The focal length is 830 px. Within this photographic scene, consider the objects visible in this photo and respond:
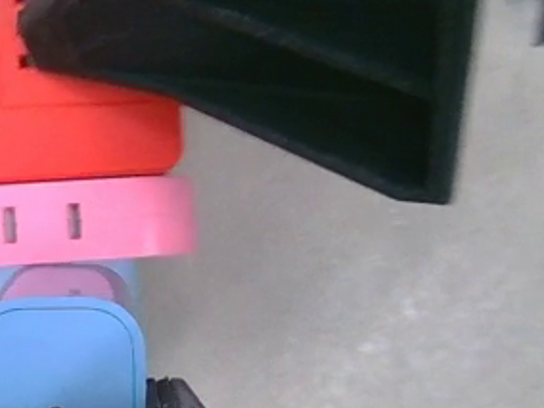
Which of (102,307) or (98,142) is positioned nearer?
(102,307)

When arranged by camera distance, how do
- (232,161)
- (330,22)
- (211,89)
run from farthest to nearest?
(232,161), (211,89), (330,22)

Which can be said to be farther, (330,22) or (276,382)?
(276,382)

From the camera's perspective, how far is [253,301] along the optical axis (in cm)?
25.6

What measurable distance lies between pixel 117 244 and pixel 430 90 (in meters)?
0.070

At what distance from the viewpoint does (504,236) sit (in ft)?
0.911

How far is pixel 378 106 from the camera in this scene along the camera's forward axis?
0.132m

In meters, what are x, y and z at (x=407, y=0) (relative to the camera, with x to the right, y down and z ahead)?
(0.017, -0.027, 0.116)

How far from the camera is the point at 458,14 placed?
10.6 centimetres

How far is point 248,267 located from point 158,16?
134 millimetres

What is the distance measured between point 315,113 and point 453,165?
0.024 m

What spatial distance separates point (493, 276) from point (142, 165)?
0.152 meters

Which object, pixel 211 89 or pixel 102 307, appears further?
pixel 211 89

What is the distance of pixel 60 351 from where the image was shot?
0.119m

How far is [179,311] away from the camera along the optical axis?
25.0 centimetres

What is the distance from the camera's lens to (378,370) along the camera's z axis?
266 millimetres

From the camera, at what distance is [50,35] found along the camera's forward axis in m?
0.141

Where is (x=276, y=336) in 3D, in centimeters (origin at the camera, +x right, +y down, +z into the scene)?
(0.1, 4.1, 25.8)

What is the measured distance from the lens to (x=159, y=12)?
5.16 inches

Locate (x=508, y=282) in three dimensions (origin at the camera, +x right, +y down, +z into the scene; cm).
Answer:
(7.3, 2.5, 27.8)

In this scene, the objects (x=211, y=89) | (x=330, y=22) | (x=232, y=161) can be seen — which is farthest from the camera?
(x=232, y=161)

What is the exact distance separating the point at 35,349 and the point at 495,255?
19.0cm
